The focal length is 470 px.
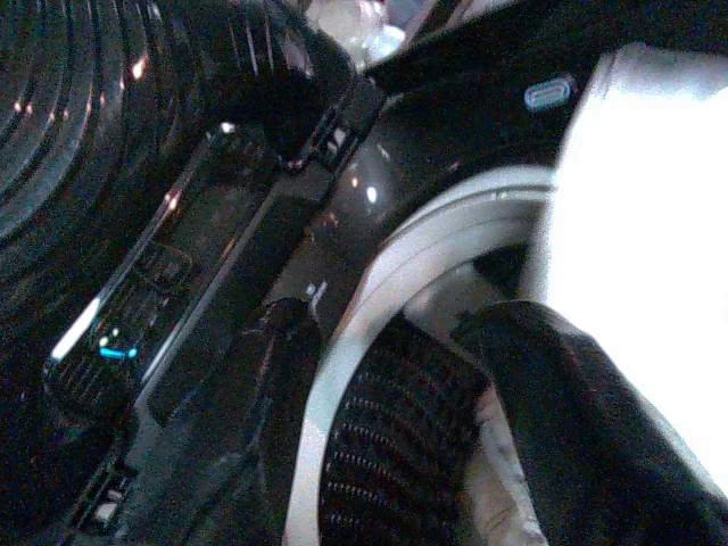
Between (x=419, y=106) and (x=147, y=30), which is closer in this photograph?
(x=147, y=30)

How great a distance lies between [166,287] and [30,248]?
0.115 metres

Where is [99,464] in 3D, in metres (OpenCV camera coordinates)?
(-0.219, 0.156, 0.375)

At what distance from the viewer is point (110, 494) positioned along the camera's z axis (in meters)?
0.376

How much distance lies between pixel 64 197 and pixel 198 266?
0.422 feet

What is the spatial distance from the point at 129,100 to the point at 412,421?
0.428m

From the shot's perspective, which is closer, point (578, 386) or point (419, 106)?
point (578, 386)

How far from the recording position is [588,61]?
28.9 centimetres

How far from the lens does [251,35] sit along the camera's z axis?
36.6 cm

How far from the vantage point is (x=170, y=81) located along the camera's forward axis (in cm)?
32.0

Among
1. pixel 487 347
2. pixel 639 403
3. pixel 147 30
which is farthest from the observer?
pixel 147 30

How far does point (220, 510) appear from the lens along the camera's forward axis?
57 mm

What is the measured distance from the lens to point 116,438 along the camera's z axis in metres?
0.382

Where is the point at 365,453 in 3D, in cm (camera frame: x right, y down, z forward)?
(-0.3, 20.9, 53.6)

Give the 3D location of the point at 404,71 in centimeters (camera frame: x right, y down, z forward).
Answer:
(3.5, -19.6, 44.7)

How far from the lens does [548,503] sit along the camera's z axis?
0.231ft

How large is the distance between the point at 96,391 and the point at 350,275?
25.9 centimetres

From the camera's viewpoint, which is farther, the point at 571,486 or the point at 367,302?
the point at 367,302

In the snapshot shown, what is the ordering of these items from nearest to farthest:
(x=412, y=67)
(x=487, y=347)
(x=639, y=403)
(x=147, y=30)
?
(x=639, y=403)
(x=487, y=347)
(x=147, y=30)
(x=412, y=67)

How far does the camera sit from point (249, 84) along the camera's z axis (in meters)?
0.371

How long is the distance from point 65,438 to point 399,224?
349 mm

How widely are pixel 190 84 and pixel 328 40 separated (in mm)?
171

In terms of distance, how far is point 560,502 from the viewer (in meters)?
0.067
